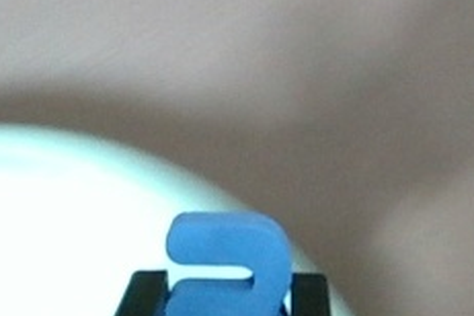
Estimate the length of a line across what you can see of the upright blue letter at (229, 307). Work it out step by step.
Real size ≈ 2.2 cm
Edges: (167, 307), (286, 307)
Apparent size = 286 - 167 = 119 px
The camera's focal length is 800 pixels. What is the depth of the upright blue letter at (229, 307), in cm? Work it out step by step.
Depth = focal length · real size / apparent size = 800 · 2.2 / 119 = 14.8 cm
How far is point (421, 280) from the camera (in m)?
0.212
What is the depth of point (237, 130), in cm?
21.0
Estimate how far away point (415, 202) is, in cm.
20.9
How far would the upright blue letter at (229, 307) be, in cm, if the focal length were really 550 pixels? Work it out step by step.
Depth = focal length · real size / apparent size = 550 · 2.2 / 119 = 10.2 cm
